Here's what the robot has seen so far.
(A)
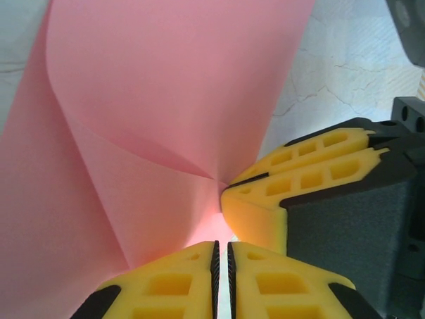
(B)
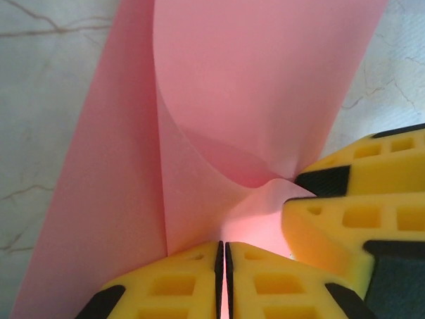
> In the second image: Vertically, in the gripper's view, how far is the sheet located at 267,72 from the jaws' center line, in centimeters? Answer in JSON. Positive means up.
{"up_cm": 5.7}
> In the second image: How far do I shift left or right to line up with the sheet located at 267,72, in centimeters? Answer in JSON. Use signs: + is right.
{"right_cm": 1.3}
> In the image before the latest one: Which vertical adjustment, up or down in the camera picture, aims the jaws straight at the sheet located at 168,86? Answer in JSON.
{"value": "up"}
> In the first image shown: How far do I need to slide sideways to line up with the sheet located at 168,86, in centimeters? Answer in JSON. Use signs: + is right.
{"right_cm": -1.7}
